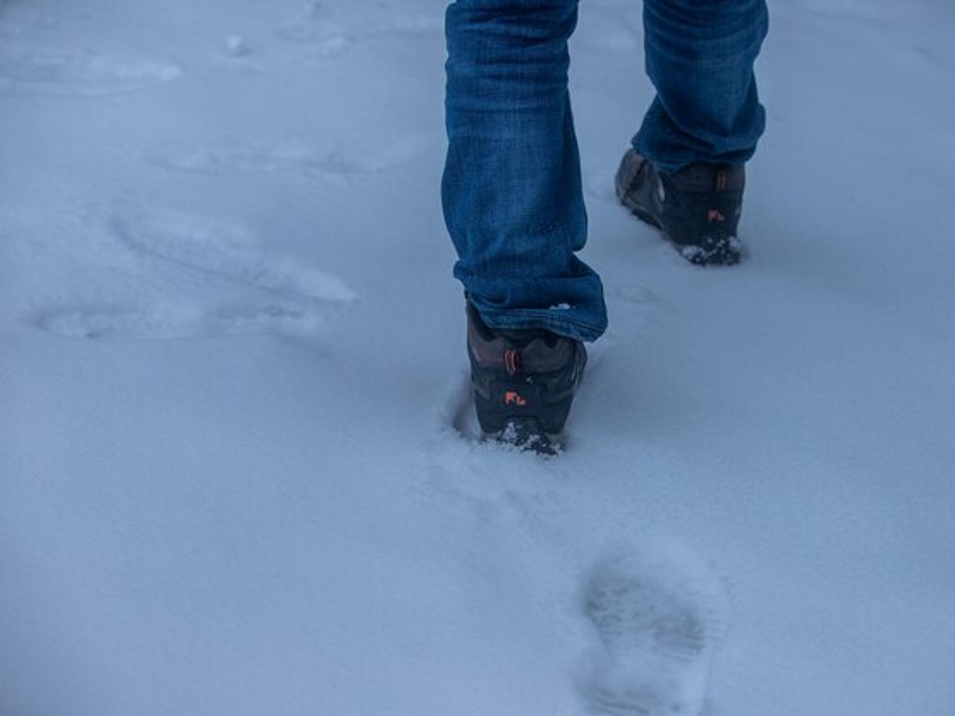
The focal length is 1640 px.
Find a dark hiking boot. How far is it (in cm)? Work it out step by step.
Pixel: (523, 383)
Edge pixels: (469, 304), (553, 454)
Apparent size = sqrt((553 - 469)^2 + (454 - 304)^2) = 172 px
Real size: about 13.0 cm
Depth = focal length * real size / apparent size = 1640 * 13.0 / 172 = 124.0 cm
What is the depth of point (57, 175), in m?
1.514
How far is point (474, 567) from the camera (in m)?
1.160
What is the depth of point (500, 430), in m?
1.262
